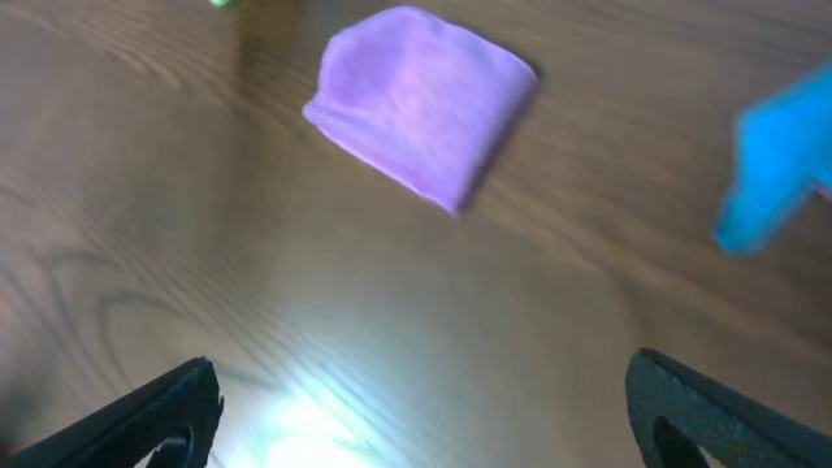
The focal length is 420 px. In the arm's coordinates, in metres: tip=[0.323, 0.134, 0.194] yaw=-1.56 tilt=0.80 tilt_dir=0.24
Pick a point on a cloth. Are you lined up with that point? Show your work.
Cloth: at (425, 89)
Where the gripper would land, going straight down: (485, 384)
Error right in the picture ≈ -0.029 m
Error up in the picture ≈ 0.209 m
Picture right, in the arm's axes = (cos(yaw), sin(yaw)) = (cos(-1.56), sin(-1.56)) = (0.011, -1.000)
Picture up, in the arm's axes = (-sin(yaw), cos(yaw)) = (1.000, 0.011)
Move = error right × picture right + error up × picture up = -0.029 × (0.011, -1.000) + 0.209 × (1.000, 0.011) = (0.209, 0.031) m
Goal = tip + move = (0.323, 0.134) + (0.209, 0.031) = (0.532, 0.165) m
Length of the move = √(0.209² + 0.031²) = 0.211 m
Lined up (within 0.02 m)? 0.211 ≥ 0.02, so no
